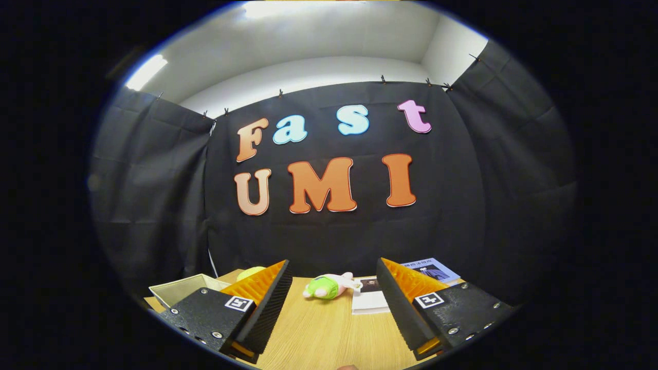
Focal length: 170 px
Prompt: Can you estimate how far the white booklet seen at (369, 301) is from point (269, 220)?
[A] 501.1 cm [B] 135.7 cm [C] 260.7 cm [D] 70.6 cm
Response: D

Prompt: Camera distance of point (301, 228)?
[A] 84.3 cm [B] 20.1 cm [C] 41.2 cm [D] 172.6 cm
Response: A

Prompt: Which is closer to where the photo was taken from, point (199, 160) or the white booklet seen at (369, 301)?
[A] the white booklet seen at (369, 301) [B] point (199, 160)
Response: A

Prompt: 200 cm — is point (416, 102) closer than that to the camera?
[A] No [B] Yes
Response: B

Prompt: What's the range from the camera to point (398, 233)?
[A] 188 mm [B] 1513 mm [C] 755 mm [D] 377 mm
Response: C

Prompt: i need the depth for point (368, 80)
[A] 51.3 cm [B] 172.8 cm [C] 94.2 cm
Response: C

